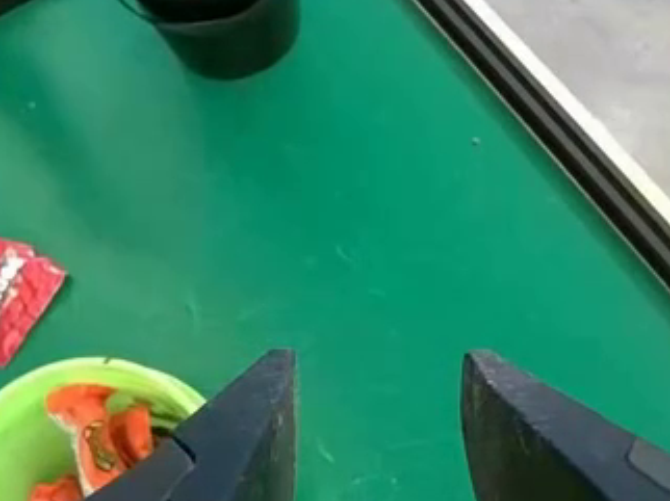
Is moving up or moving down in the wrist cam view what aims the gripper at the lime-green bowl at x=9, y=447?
down
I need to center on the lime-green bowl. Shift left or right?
left
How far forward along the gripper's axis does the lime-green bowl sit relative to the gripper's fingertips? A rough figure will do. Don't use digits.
twenty-one centimetres
